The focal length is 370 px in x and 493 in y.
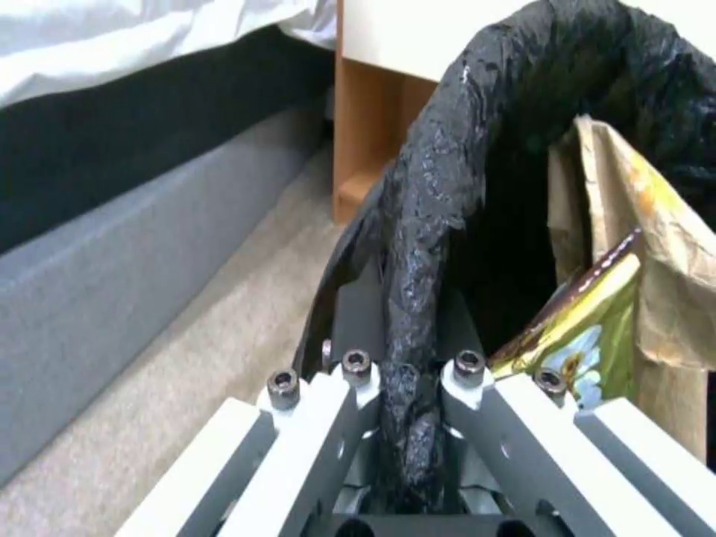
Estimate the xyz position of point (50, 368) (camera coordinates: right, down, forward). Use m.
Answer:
(-0.378, 0.089, 0.442)

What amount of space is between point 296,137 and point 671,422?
0.889 m

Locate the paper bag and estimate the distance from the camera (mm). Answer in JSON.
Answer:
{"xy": [672, 246], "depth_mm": 137}

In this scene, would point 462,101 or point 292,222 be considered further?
point 292,222

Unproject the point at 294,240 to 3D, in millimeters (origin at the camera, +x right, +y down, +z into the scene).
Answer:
(-141, -51, 786)

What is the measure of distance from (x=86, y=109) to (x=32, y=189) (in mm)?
86

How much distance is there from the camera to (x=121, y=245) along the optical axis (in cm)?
49.2

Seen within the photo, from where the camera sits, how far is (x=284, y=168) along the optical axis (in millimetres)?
885

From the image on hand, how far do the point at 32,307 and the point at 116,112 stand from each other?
0.637 feet

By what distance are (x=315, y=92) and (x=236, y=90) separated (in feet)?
0.874

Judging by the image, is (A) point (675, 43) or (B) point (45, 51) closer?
(A) point (675, 43)

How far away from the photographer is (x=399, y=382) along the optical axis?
0.092 metres

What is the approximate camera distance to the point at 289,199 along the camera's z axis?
888 mm

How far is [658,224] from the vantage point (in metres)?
0.139

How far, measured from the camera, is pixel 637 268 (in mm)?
143

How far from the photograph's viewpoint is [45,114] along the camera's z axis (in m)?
0.377

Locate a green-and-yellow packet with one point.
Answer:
(589, 329)

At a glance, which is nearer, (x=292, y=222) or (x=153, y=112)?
(x=153, y=112)

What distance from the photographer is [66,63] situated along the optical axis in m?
0.352
